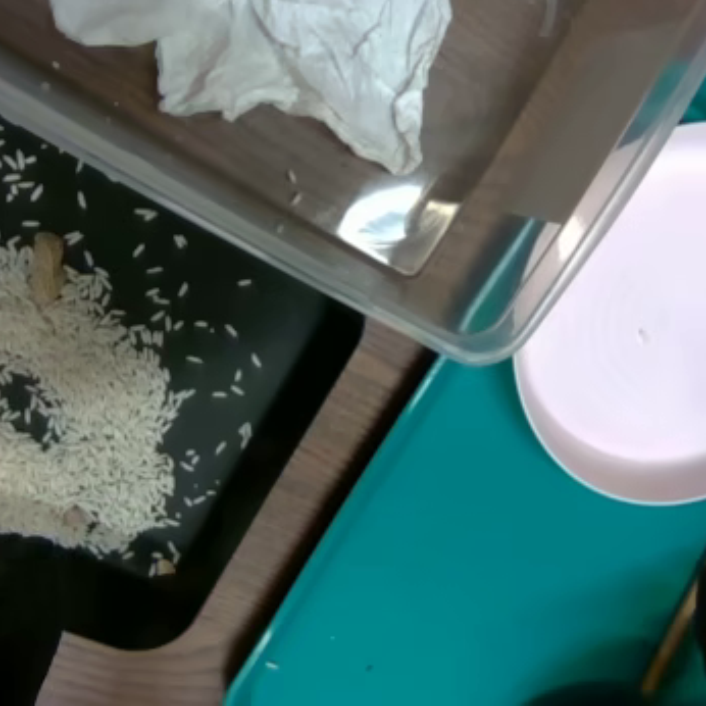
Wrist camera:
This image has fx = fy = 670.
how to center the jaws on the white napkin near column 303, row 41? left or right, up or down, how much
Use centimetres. 3.2 centimetres to the left and 6.4 centimetres up, roughly.
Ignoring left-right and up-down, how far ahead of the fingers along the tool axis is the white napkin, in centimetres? 21.6 centimetres from the fingertips.
